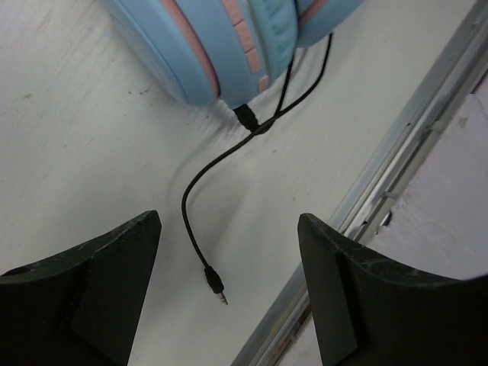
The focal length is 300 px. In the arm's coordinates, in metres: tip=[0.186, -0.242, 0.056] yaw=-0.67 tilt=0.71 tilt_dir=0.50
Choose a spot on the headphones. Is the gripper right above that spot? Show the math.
Headphones: pixel (209, 49)
Spot straight below the gripper: (208, 197)
Gap right in the image ≈ -0.013 m
Gap up in the image ≈ 0.073 m
Image right, in the arm's axes = (cos(yaw), sin(yaw)) = (cos(-0.67), sin(-0.67)) = (0.784, -0.621)
Image up, in the arm's axes = (-sin(yaw), cos(yaw)) = (0.621, 0.784)
Move = gap right × image right + gap up × image up = -0.013 × (0.784, -0.621) + 0.073 × (0.621, 0.784) = (0.035, 0.065) m
Goal = tip + move = (0.186, -0.242) + (0.035, 0.065) = (0.221, -0.177) m
Length of the move = √(0.035² + 0.065²) = 0.074 m
Lined up (within 0.02 m)? 0.074 ≥ 0.02, so no
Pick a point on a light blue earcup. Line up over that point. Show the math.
Light blue earcup: pixel (319, 15)
Spot straight below the gripper: (208, 197)
Gap right in the image ≈ 0.032 m
Gap up in the image ≈ 0.089 m
Image right, in the arm's axes = (cos(yaw), sin(yaw)) = (cos(-0.67), sin(-0.67)) = (0.784, -0.621)
Image up, in the arm's axes = (-sin(yaw), cos(yaw)) = (0.621, 0.784)
Move = gap right × image right + gap up × image up = 0.032 × (0.784, -0.621) + 0.089 × (0.621, 0.784) = (0.080, 0.050) m
Goal = tip + move = (0.186, -0.242) + (0.080, 0.050) = (0.266, -0.192) m
Length of the move = √(0.080² + 0.050²) = 0.094 m
Lined up before the move (within 0.02 m)? 0.094 ≥ 0.02, so no
